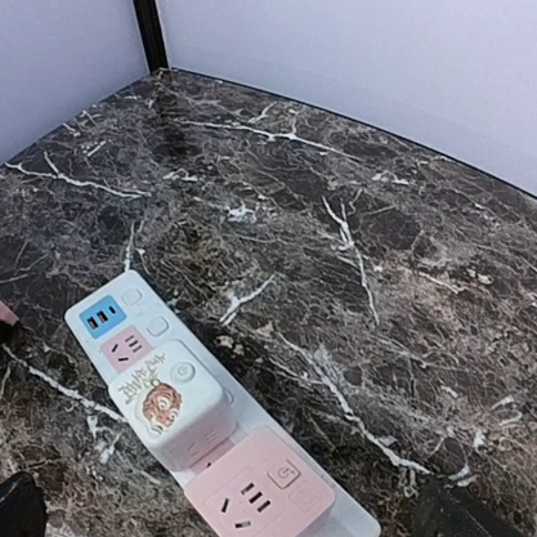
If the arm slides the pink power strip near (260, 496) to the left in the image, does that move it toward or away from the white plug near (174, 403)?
toward
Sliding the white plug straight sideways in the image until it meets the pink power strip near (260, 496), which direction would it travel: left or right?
right
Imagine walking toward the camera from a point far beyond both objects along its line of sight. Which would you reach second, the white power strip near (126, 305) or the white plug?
the white plug
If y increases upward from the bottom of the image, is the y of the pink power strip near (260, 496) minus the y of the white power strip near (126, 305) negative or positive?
negative
